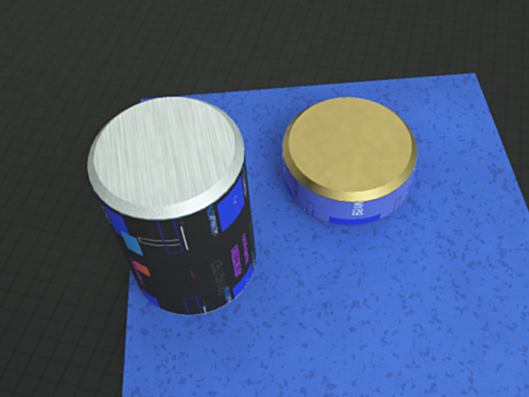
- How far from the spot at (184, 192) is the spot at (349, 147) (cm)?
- About 14.2 centimetres
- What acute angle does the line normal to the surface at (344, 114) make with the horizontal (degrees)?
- About 90°
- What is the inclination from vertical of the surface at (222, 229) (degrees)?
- About 0°
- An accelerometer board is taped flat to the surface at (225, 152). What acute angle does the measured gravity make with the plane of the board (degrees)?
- About 90°
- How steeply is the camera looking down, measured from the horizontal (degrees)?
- About 55°
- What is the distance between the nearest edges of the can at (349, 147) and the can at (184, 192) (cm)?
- About 3.6 centimetres
